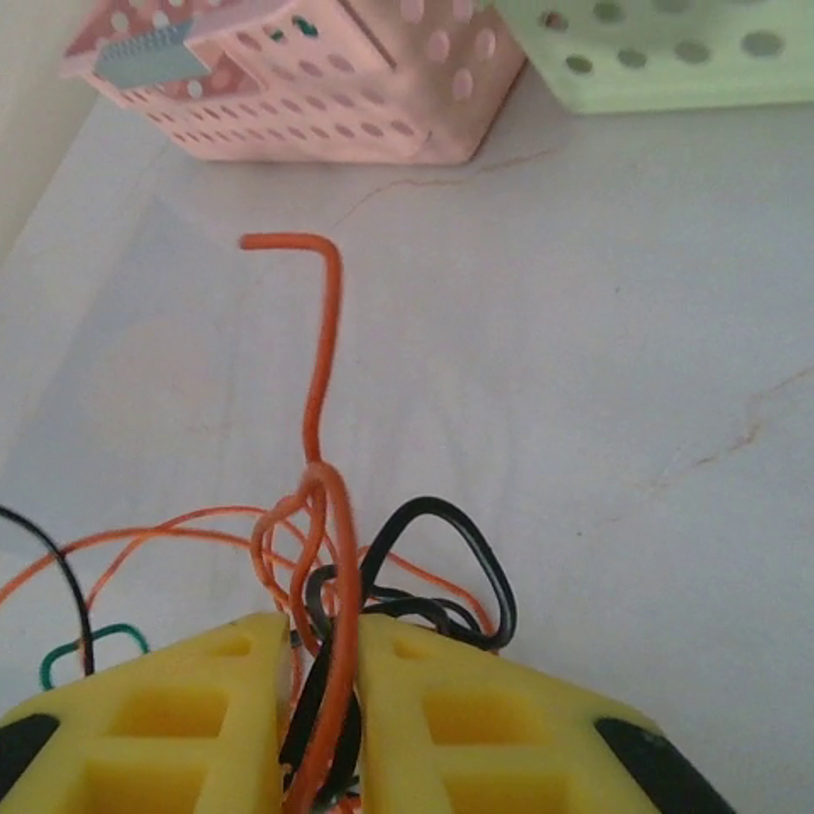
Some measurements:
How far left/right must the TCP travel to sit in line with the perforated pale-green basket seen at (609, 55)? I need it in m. Right: 0.069 m.
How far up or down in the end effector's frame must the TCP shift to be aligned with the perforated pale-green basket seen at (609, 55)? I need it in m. Up: 0.077 m.
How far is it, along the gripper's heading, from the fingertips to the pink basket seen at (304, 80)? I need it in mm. 167 mm.
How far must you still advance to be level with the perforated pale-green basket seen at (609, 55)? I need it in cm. 11.3 cm.
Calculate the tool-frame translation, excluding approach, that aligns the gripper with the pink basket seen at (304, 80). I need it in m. Left: 0.006 m, then up: 0.070 m.
